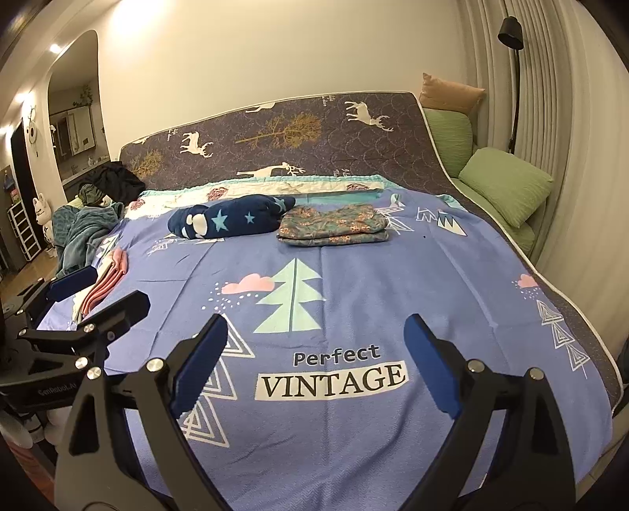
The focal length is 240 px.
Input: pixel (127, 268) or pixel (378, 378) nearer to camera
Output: Pixel (378, 378)
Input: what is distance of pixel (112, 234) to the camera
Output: 0.800 m
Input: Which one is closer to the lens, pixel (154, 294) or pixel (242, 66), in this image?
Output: Pixel (154, 294)
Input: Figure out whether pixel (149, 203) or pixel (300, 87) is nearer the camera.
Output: Pixel (149, 203)
